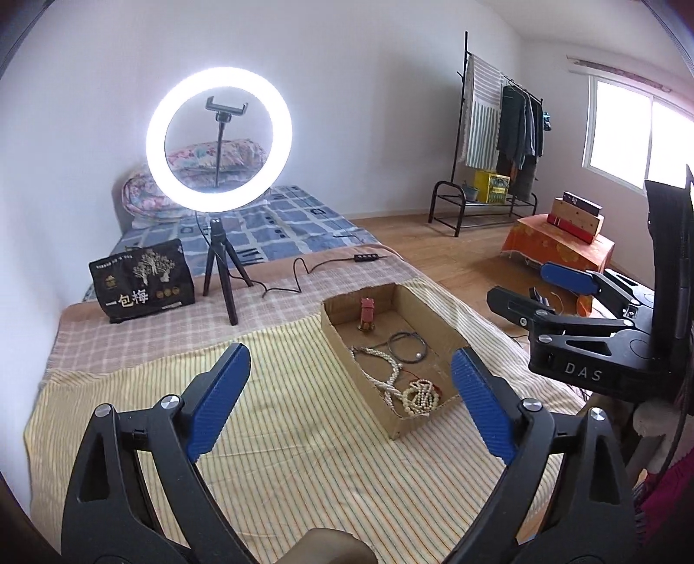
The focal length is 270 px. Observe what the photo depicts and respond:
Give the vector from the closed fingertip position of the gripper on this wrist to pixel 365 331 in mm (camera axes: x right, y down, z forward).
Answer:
(31, 68, 343)

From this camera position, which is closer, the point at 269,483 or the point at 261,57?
the point at 269,483

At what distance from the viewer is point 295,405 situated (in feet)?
1.11

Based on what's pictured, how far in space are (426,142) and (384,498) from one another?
2302 mm

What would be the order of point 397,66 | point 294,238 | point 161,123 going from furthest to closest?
point 397,66
point 294,238
point 161,123

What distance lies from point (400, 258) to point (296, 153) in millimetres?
1244

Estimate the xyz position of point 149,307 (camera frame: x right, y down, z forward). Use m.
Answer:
(-0.424, 0.072, 0.453)

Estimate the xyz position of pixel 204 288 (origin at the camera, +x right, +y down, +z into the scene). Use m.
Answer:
(-0.327, 0.033, 0.549)

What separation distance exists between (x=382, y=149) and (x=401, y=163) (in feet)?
0.70

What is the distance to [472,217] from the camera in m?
2.36

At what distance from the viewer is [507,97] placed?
1618mm

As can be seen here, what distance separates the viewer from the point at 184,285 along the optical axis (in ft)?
1.62

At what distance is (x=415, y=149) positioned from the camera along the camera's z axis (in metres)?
1.98

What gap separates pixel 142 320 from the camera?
44.3cm

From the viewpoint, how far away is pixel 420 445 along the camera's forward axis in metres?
0.29

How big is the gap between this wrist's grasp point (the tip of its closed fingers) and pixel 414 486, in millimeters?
259

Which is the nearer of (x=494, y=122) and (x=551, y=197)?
(x=494, y=122)

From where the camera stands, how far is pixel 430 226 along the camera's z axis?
203.6 centimetres

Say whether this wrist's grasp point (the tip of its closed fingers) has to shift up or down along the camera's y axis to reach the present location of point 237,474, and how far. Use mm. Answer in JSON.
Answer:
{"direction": "down", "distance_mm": 208}

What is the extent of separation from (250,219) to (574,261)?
68.72 inches

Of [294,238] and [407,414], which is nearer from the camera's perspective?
[407,414]

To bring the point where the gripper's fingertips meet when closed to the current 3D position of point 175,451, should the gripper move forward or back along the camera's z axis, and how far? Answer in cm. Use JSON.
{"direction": "back", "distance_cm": 8.6}

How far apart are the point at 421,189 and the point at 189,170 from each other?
1.85 meters

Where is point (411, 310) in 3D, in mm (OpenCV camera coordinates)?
(120, 69, 493)

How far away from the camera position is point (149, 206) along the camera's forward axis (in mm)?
893

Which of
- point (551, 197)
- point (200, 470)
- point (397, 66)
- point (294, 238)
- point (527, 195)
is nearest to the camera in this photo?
point (200, 470)

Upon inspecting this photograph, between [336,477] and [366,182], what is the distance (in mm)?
1942
